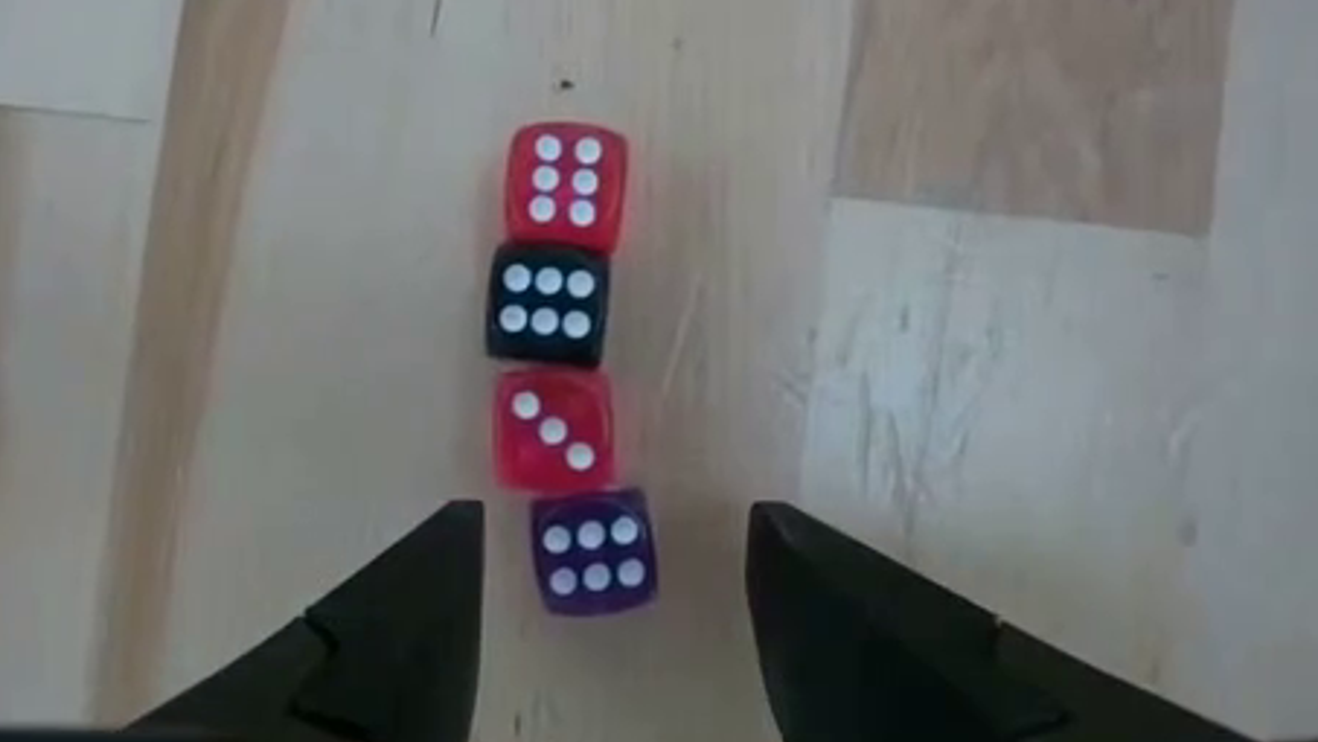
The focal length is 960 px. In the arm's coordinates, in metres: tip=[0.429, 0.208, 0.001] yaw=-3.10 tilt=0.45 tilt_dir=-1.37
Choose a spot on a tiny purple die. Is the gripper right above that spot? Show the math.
Tiny purple die: at (594, 542)
Where the gripper would land: (628, 541)
Error right in the picture ≈ -0.004 m
Error up in the picture ≈ 0.000 m
Picture right, in the arm's axes = (cos(yaw), sin(yaw)) = (cos(-3.10), sin(-3.10)) = (-0.999, -0.042)
Picture up, in the arm's axes = (-sin(yaw), cos(yaw)) = (0.042, -0.999)
Move = error right * picture right + error up * picture up = -0.004 * (-0.999, -0.042) + 0.000 * (0.042, -0.999) = (0.004, 0.000) m
New position = tip + move = (0.429, 0.208) + (0.004, 0.000) = (0.433, 0.208) m
Distance to move = sqrt(0.004^2 + 0.000^2) = 0.004 m
Lined up (within 0.02 m)? 0.004 < 0.02, so yes
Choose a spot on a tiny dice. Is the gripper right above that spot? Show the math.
Tiny dice: at (568, 155)
Where the gripper would land: (628, 541)
Error right in the picture ≈ -0.007 m
Error up in the picture ≈ 0.044 m
Picture right, in the arm's axes = (cos(yaw), sin(yaw)) = (cos(-3.10), sin(-3.10)) = (-0.999, -0.042)
Picture up, in the arm's axes = (-sin(yaw), cos(yaw)) = (0.042, -0.999)
Move = error right * picture right + error up * picture up = -0.007 * (-0.999, -0.042) + 0.044 * (0.042, -0.999) = (0.009, -0.044) m
New position = tip + move = (0.429, 0.208) + (0.009, -0.044) = (0.438, 0.164) m
Distance to move = sqrt(0.009^2 + (-0.044)^2) = 0.045 m
Lined up (within 0.02 m)? 0.045 >= 0.02, so no
